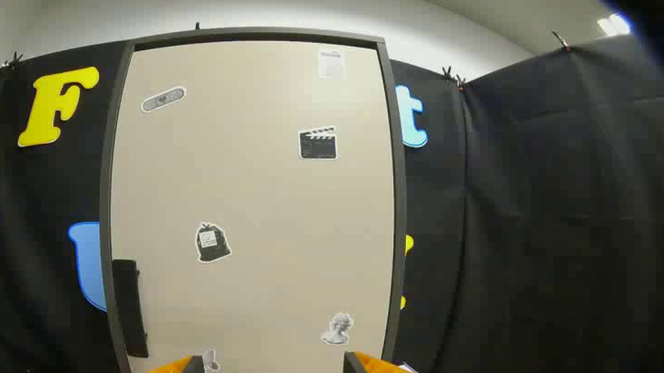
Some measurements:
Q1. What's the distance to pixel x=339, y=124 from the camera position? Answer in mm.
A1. I'd estimate 379 mm.

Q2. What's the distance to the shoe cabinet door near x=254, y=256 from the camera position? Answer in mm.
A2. I'd estimate 329 mm.

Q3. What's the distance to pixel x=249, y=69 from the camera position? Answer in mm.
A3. I'd estimate 368 mm.

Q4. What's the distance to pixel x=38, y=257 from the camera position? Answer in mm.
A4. I'd estimate 513 mm.

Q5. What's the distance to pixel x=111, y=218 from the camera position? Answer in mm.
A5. I'd estimate 295 mm.

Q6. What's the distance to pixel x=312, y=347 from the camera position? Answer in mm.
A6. I'd estimate 327 mm.

